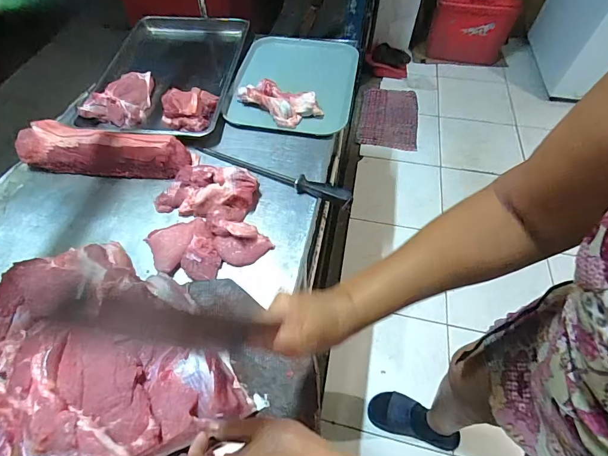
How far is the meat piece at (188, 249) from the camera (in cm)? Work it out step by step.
Edge pixels: (154, 265), (215, 246)
Physical size ≈ 13.0 cm
Size in the image = √((215 - 154)² + (265 - 246)²) = 64 px
Focal length ≈ 350 px
Distance from the camera = focal length · physical size / size in the image = 350 · 13.0 / 64 = 71.1 cm
